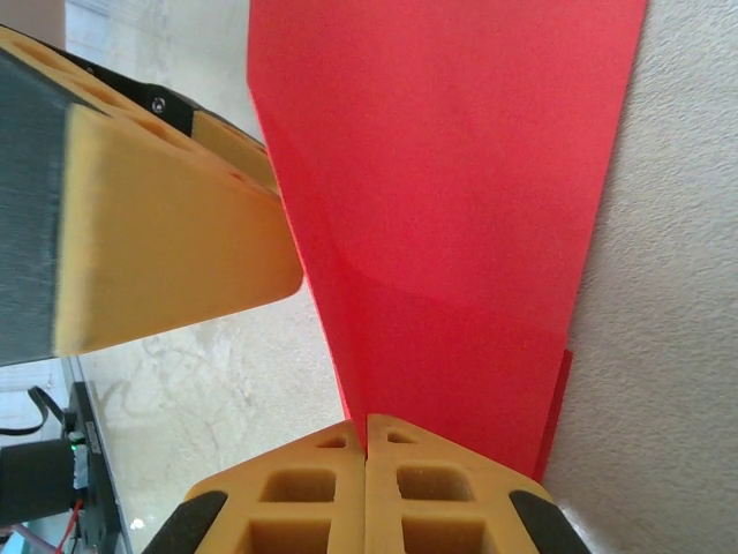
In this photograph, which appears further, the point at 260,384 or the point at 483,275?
the point at 260,384

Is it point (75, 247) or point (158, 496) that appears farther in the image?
point (158, 496)

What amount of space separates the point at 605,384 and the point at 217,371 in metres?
0.182

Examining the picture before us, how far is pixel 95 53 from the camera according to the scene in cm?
52.8

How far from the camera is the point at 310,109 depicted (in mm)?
121

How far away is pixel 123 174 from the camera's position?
0.201 feet

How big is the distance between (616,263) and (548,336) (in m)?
0.020

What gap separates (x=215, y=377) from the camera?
0.224 meters

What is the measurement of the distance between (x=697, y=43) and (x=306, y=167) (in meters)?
0.084

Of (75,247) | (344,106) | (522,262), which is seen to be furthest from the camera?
(344,106)

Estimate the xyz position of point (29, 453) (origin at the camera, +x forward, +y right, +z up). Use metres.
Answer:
(0.376, -0.281, -0.149)

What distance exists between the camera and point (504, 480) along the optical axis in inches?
2.60

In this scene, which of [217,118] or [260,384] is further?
[260,384]

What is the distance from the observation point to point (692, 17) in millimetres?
80

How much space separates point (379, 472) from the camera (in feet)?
0.225

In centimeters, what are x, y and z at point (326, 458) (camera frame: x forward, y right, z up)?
(7.3, -0.6, -3.0)

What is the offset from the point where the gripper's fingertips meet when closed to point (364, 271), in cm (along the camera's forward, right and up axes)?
(1.9, -0.1, 3.4)

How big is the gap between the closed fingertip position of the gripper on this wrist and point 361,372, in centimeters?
1.9

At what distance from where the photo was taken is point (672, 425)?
7.8 centimetres

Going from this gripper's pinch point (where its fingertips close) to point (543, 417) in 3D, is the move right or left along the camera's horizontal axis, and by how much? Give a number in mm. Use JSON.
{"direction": "right", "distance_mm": 37}

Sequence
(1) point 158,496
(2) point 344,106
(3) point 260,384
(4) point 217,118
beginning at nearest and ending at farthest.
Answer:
(2) point 344,106 < (4) point 217,118 < (3) point 260,384 < (1) point 158,496

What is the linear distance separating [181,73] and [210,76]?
5.3 centimetres

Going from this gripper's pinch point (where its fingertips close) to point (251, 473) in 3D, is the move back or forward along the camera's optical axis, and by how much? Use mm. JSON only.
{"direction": "back", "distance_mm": 25}

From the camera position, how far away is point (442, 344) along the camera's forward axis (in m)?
0.106

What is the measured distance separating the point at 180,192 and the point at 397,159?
6.1 cm

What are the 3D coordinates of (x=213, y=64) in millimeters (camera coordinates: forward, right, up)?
(251, -85, 117)
